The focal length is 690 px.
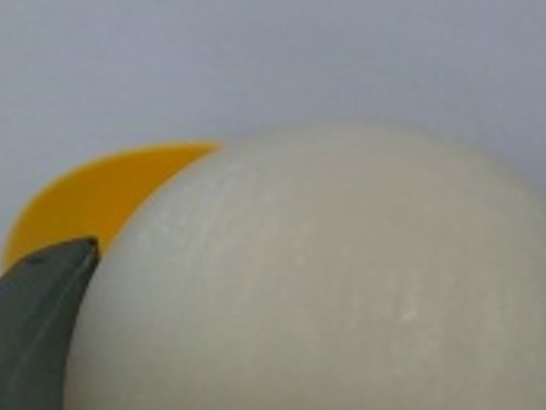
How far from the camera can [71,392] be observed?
0.247 ft

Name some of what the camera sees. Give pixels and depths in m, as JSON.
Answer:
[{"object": "white egg-shaped ball", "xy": [347, 367], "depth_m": 0.064}]

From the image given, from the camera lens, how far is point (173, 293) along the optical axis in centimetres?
7.0

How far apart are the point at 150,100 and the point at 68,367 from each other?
15.9 centimetres

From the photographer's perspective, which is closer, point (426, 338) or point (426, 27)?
point (426, 338)

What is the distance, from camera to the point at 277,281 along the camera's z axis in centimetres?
6.8

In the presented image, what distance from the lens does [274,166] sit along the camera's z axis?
0.252ft

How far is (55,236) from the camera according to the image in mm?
153

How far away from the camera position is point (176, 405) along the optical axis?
0.07 meters

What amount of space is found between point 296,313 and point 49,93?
19.1 centimetres

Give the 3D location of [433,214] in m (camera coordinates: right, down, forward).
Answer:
(0.017, 0.001, 0.072)

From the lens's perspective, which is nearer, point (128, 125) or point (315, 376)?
point (315, 376)

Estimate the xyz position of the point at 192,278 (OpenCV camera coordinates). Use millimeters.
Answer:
(-8, 7, 70)

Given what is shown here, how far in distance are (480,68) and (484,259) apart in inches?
6.30

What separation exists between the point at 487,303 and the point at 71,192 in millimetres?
108

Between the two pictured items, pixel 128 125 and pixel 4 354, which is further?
pixel 128 125

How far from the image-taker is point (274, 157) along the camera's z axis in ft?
0.26

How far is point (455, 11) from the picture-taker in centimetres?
22.8
